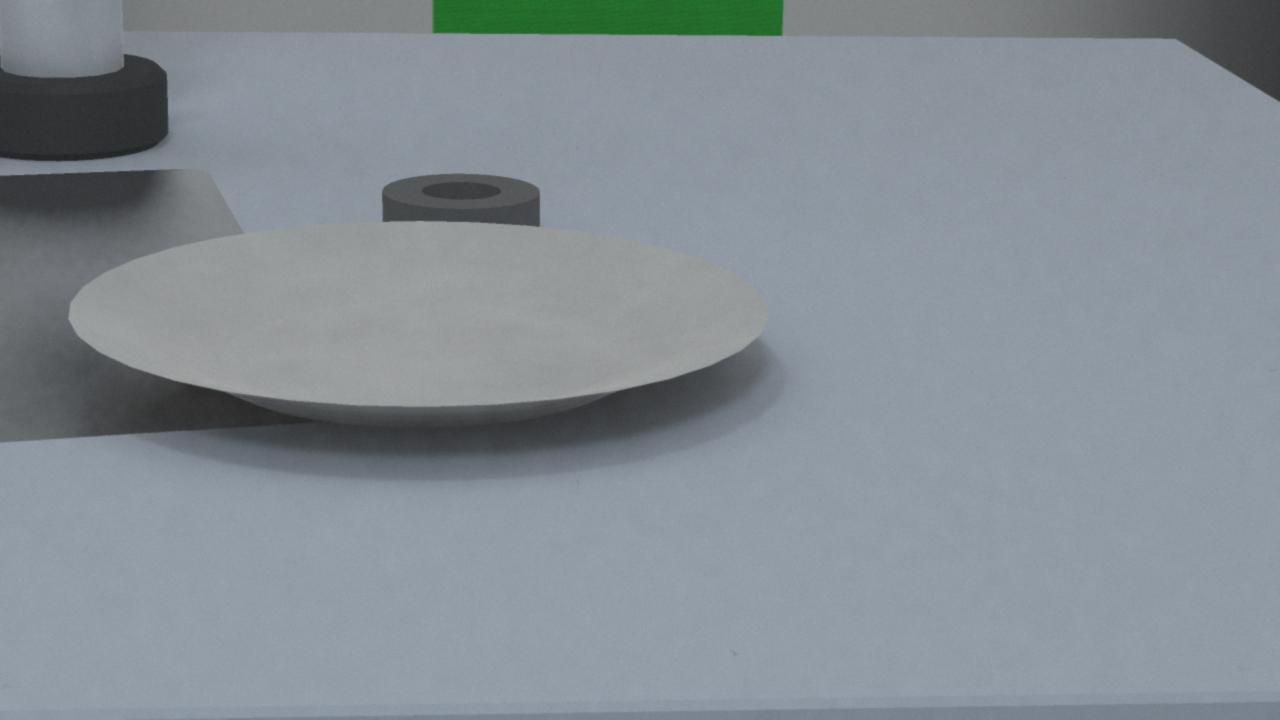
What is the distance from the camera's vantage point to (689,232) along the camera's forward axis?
43.13 inches

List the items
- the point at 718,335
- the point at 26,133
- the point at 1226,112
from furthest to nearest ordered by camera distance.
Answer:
the point at 1226,112, the point at 26,133, the point at 718,335

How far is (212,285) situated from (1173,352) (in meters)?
0.341

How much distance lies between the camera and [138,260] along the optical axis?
0.944 meters

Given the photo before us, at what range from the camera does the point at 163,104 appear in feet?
4.035

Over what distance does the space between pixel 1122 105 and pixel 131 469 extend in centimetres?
73.1

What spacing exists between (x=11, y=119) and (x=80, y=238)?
0.153 meters

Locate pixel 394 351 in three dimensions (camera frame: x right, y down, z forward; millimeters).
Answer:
(-83, -3, 905)

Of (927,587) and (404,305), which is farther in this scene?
(404,305)

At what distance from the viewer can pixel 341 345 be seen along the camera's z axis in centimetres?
91.1

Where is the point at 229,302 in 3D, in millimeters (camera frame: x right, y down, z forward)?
(-145, -20, 941)

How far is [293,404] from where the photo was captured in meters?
0.818

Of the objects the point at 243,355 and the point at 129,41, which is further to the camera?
the point at 129,41

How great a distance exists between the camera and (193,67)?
142.8cm

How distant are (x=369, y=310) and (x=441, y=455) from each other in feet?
0.501

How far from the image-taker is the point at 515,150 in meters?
1.242

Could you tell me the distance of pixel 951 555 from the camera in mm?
740
